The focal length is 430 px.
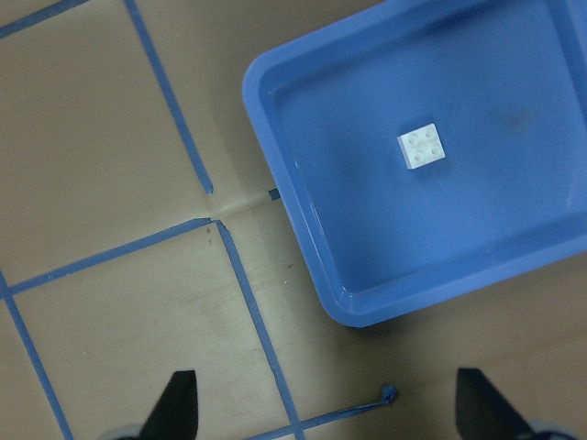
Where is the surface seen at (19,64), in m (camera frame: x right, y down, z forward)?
(-0.271, -0.154, 0.415)

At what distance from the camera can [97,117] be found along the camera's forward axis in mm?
419

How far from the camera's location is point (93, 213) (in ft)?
1.413

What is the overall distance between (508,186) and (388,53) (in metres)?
0.172

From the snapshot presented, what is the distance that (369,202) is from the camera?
41.7 cm

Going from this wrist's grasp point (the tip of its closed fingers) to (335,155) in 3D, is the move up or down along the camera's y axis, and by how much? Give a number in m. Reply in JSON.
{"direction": "up", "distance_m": 0.122}

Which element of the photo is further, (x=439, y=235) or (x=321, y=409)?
(x=321, y=409)

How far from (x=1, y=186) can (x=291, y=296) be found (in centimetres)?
31.5

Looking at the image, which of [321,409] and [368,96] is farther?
[321,409]

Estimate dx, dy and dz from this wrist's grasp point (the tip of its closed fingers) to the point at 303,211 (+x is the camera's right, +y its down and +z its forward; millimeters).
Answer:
(-6, -67, 232)

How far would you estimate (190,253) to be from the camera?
432 mm

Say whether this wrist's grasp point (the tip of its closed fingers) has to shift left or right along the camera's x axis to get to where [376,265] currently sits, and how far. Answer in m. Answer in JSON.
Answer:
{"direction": "right", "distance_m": 0.068}

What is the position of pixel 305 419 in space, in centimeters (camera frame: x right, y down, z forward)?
(1.0, 20.8, 44.8)

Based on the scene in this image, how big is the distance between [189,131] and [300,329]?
0.228 m

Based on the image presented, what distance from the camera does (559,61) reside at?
0.395m

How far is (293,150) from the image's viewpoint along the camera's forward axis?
414 mm

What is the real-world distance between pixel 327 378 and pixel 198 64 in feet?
1.115

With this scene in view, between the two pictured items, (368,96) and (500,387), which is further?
(500,387)

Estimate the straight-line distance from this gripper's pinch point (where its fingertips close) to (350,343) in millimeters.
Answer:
287

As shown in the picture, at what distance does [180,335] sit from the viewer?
0.443 m

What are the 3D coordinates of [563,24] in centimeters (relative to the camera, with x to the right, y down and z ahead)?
(24.7, -18.2, 39.0)

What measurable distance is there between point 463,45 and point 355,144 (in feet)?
0.440

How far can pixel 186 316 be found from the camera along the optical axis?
44.0 centimetres

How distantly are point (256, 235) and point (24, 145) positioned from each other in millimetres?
249

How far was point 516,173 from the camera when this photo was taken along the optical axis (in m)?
0.408
